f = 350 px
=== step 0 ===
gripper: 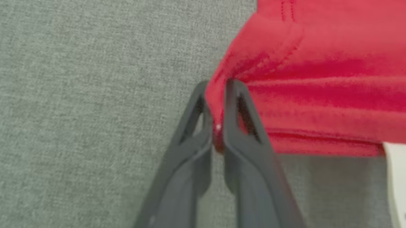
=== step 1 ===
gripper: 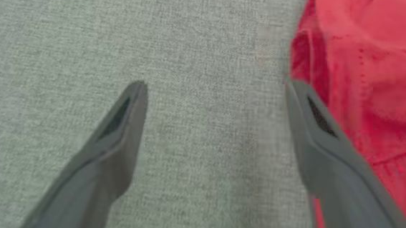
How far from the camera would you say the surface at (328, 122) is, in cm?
8.8

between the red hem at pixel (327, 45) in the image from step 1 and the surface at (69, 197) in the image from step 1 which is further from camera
red hem at pixel (327, 45) in the image from step 1

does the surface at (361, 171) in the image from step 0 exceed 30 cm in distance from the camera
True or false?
false

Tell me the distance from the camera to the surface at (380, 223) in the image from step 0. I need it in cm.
13.3

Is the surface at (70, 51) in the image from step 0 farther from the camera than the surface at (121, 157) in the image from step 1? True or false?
true

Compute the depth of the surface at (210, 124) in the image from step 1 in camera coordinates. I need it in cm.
13.8

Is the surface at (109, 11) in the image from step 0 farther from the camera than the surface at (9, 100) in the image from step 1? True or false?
true

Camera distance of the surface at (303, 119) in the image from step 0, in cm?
12.8

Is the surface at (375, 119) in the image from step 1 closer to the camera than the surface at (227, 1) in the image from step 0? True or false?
true

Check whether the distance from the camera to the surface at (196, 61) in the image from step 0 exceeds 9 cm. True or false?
true

